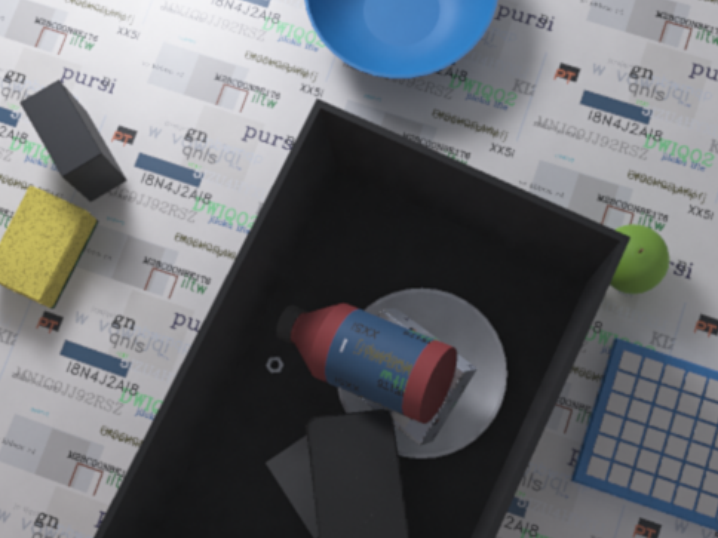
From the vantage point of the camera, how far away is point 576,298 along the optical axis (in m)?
0.975

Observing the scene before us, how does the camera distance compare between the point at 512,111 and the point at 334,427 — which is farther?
the point at 512,111

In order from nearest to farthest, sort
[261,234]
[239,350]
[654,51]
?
[261,234] → [239,350] → [654,51]

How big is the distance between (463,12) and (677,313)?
33.7 cm

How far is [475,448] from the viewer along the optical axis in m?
0.954

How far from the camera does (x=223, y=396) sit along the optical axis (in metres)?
0.974

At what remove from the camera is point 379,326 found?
85.6cm

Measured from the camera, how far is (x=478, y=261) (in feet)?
3.235

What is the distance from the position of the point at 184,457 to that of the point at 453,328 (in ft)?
0.843

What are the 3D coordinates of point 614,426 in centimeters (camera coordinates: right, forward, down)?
(21.8, 93.7, 13.4)

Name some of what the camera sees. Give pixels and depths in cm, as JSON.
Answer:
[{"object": "sponge", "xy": [40, 246], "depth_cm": 97.4}, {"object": "phone", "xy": [359, 507], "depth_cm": 88.0}, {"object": "box", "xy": [73, 141], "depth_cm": 94.3}]

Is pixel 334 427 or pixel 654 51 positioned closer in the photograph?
pixel 334 427

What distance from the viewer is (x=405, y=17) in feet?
3.396

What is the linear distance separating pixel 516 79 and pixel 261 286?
31.2cm

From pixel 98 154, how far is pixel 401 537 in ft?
1.340

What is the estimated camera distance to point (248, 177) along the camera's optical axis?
40.03 inches

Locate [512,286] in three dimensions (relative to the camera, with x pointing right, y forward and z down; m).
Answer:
(0.137, 0.980, 0.016)

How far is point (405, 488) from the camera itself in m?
0.950
